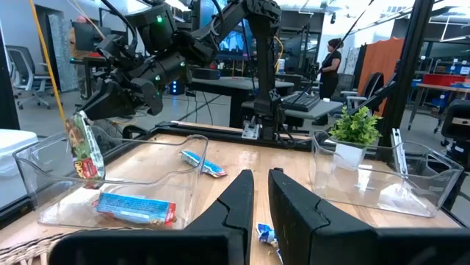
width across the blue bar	0.039 m
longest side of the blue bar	0.114 m
